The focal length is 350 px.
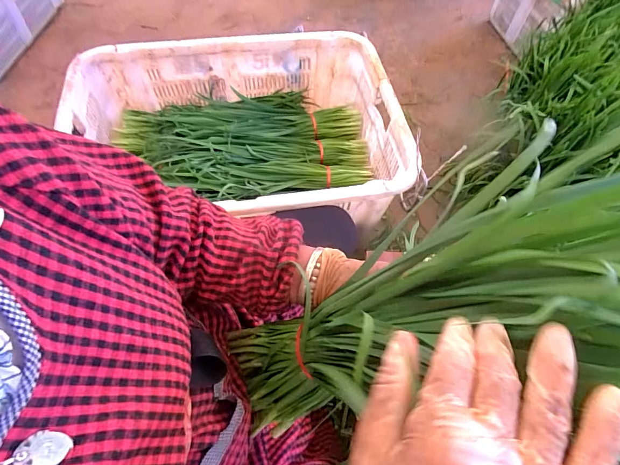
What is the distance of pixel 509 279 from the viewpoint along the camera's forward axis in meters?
0.226

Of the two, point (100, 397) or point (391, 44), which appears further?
point (391, 44)

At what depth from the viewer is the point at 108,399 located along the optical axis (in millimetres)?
225

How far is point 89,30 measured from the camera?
61.90 inches

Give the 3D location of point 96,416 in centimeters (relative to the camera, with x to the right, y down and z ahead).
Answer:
(-12.8, 11.1, 21.3)

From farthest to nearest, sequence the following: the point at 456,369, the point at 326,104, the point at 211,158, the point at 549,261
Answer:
the point at 326,104
the point at 211,158
the point at 549,261
the point at 456,369

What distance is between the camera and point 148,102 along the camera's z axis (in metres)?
0.932

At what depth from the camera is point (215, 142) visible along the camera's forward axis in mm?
802

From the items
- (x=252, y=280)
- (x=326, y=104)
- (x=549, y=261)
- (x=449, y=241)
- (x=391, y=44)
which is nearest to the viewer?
(x=549, y=261)

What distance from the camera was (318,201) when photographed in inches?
24.94

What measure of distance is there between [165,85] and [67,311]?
85.1 centimetres

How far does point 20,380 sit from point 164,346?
95 mm

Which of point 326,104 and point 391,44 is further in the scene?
point 391,44

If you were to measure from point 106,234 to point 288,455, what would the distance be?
382 millimetres

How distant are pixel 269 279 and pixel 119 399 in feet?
0.568

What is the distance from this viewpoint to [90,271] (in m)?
0.226

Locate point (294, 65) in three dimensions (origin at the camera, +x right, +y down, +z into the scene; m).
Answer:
(-0.040, -0.435, 0.922)

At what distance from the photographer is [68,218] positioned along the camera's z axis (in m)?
0.226

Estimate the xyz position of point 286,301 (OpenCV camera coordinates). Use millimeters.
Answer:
(-26, 73, 378)

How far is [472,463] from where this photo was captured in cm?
14.5

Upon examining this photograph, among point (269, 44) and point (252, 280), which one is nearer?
point (252, 280)

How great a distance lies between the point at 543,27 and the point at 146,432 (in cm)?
149.7

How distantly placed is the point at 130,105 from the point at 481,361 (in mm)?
1005
